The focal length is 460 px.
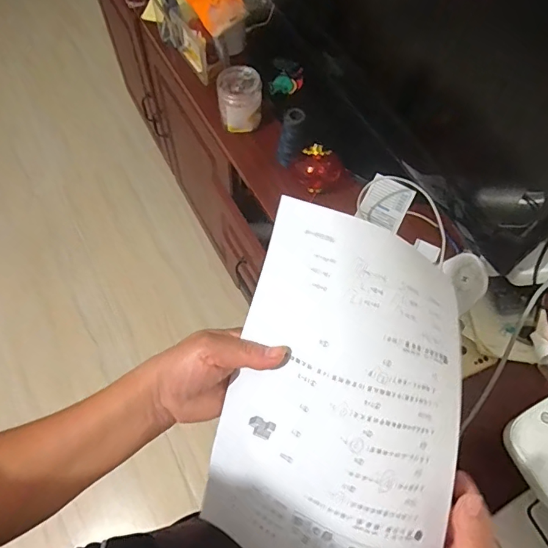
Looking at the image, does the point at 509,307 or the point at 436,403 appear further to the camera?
the point at 509,307

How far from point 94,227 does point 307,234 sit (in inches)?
58.39

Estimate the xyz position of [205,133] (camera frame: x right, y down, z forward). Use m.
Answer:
(-0.144, -0.297, 0.965)

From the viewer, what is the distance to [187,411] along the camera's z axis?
1.163 feet

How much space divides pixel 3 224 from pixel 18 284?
0.952ft

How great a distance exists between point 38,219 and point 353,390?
1660mm

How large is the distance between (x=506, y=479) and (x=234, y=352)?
1.635ft

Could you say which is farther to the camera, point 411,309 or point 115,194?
point 115,194

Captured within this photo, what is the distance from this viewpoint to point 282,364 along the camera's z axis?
1.117 feet

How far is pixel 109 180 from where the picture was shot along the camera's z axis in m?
1.70

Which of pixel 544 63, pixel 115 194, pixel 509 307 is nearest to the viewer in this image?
pixel 509 307

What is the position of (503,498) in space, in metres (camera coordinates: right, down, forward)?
(0.304, 0.297, 0.603)

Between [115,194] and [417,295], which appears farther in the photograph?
[115,194]

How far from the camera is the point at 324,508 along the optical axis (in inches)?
13.32

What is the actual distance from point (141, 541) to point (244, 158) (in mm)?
697

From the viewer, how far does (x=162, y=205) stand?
5.327 feet

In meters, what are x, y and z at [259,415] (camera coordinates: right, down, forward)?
(-0.011, 0.110, 0.354)

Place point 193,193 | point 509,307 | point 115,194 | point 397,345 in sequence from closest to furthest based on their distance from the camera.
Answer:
1. point 397,345
2. point 509,307
3. point 193,193
4. point 115,194

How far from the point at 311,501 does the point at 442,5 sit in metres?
0.92

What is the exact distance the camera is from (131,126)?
1.74 meters

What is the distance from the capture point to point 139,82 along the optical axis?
1.36m

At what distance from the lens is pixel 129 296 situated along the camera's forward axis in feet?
4.92

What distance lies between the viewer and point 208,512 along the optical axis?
15.34 inches
